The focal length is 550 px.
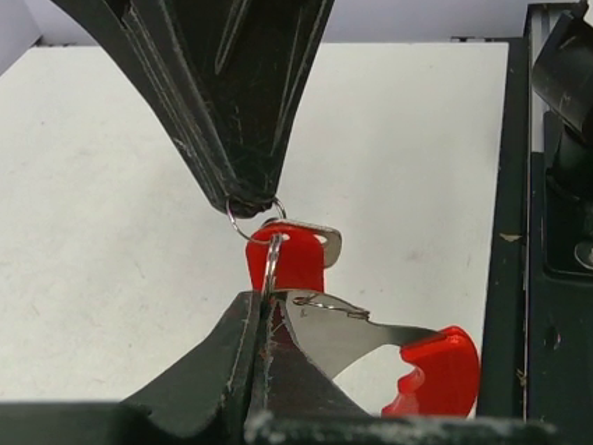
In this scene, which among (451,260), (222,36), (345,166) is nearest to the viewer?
(222,36)

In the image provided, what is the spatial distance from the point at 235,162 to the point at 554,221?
0.379 metres

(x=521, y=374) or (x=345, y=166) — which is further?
(x=345, y=166)

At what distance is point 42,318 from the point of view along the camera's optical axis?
47.4 cm

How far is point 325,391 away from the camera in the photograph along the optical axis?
8.4 cm

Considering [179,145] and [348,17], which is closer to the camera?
[179,145]

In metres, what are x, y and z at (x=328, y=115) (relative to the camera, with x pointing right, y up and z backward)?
(0.035, 0.117, -0.606)

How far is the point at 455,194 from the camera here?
49.6 cm

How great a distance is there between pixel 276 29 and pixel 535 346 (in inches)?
12.53

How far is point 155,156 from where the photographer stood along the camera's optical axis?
0.608 meters

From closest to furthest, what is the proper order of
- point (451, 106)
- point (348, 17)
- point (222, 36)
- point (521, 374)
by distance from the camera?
1. point (222, 36)
2. point (521, 374)
3. point (451, 106)
4. point (348, 17)

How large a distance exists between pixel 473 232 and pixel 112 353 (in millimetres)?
314

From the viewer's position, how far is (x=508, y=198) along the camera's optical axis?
48.7cm

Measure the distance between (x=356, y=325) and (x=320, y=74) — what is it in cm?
54.3

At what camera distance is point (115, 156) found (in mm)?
621

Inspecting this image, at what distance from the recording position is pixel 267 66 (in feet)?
0.519

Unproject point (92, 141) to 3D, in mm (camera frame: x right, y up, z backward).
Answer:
(-242, 96, -648)

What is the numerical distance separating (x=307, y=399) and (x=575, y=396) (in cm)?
34.3

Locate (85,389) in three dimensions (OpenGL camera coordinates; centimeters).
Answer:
(-16.5, -13.1, -41.8)

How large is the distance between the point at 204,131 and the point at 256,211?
1.03 inches

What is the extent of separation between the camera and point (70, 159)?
2.069 ft

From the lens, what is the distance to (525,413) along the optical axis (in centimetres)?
36.1

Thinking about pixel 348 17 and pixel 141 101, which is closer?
pixel 141 101
